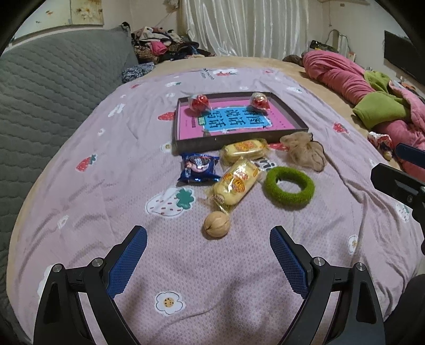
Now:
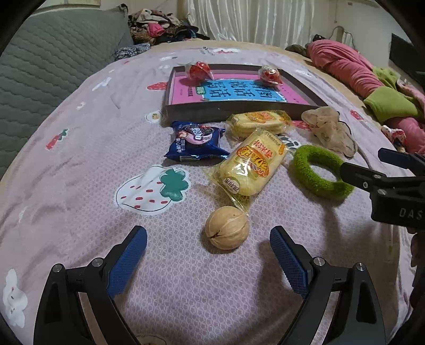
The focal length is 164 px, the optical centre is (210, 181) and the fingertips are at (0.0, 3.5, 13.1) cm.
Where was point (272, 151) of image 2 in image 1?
[248, 175]
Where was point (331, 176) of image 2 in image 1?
[297, 188]
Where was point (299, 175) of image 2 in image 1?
[268, 190]
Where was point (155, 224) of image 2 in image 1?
[173, 223]
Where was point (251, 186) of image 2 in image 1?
[232, 198]
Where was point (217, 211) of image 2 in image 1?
[210, 214]
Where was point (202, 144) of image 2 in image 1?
[202, 171]
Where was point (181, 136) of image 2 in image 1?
[188, 166]
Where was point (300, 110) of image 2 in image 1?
[279, 135]
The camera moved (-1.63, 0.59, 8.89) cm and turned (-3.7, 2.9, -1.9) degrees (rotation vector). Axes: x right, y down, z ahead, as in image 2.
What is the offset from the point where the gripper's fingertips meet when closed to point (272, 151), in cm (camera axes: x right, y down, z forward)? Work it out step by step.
Match in image 1: (248, 175)
Lens distortion: too large to triangulate
Depth by eye ≈ 15.2 cm
Right of the camera ≈ 6.2 cm
Down from the camera ≈ -3.0 cm
From the fingertips = (right, down, depth) - fingertips = (6.2, -3.0, 15.2) - (0.0, 3.5, 13.1) = (6.2, -6.5, 2.1) cm
If I closed now, would that point be between the fingertips? no
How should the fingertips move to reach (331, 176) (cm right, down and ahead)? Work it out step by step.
Match in image 1: (297, 188)
Lens distortion: too large to triangulate
Depth by eye ≈ 15.6 cm
Right of the camera ≈ 14.5 cm
Down from the camera ≈ -0.7 cm
From the fingertips = (right, down, depth) - fingertips = (14.5, -0.7, 15.6) - (0.0, 3.5, 13.1) = (14.5, -4.2, 2.5) cm
If I closed now, would that point be between the fingertips? no
